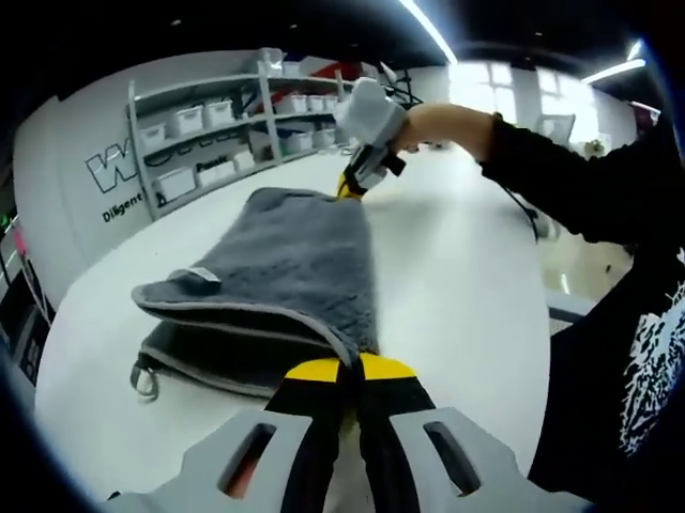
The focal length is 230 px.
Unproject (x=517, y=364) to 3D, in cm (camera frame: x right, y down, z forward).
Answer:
(10.4, 6.6, 9.6)

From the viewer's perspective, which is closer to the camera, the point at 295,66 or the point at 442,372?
the point at 442,372

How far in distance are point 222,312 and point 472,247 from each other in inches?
9.17

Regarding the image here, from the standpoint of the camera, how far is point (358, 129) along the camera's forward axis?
0.229m

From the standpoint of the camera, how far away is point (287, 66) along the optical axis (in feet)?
7.253

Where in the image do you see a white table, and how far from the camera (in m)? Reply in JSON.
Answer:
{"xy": [460, 299], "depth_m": 0.157}

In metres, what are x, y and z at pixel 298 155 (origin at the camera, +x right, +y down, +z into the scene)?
(-0.662, -1.402, 2.879)

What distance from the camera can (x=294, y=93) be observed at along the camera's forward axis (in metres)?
3.046

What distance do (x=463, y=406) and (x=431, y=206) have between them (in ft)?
0.959

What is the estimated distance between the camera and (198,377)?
0.372ft

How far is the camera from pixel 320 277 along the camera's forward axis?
0.592ft

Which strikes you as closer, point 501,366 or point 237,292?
point 501,366

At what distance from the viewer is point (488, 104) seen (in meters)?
3.811

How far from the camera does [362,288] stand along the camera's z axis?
0.573ft

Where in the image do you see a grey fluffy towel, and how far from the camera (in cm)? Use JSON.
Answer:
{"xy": [289, 267], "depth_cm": 19.0}

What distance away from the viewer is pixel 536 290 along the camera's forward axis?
14.1 centimetres

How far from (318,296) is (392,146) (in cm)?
19.9

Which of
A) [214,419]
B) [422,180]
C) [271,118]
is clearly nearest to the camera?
[214,419]

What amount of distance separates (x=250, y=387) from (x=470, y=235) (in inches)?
10.16
